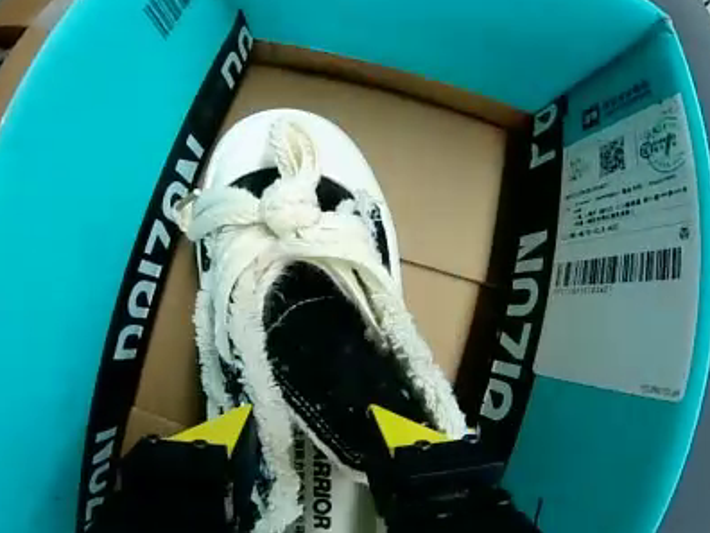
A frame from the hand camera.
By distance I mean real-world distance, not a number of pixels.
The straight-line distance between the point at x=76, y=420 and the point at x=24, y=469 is 1.5 inches.
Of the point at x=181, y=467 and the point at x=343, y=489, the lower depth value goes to the point at x=181, y=467.
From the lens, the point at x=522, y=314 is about 7.2 inches away.
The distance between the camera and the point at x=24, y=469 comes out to 3.5 inches.
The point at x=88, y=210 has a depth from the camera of 4.5 inches.
